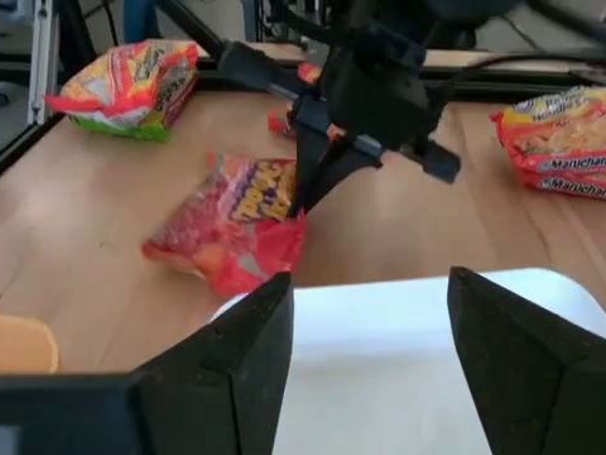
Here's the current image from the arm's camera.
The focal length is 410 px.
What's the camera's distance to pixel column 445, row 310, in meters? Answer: ~0.233 meters
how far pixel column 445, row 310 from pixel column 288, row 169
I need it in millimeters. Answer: ~166 millimeters
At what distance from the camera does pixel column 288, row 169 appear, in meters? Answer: ~0.333 meters
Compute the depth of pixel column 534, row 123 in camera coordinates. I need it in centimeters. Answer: ~40.6 centimeters
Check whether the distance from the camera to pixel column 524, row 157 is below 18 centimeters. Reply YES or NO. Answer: NO
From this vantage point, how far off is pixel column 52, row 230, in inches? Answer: ~14.4 inches
